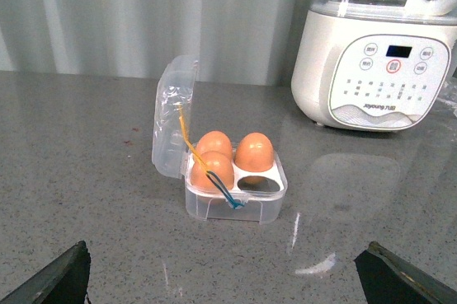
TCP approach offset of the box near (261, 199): 18 cm
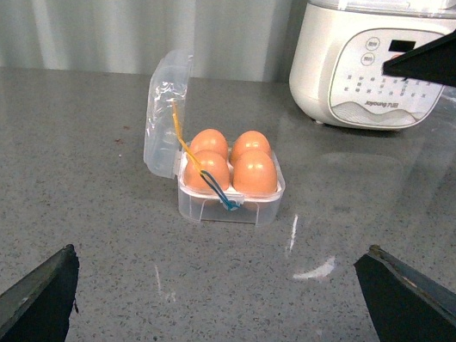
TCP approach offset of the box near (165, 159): 20 cm
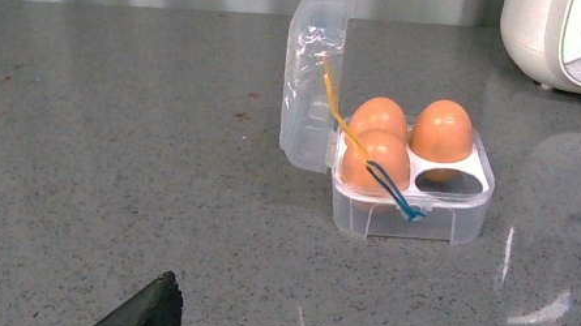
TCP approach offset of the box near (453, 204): 18 cm
